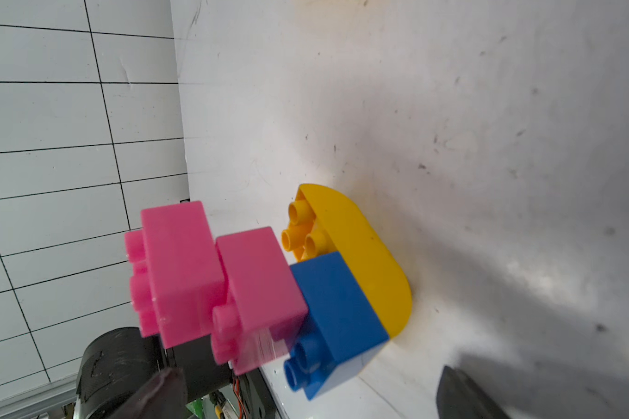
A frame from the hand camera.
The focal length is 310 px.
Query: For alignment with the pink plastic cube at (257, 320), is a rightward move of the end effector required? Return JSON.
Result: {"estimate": false}
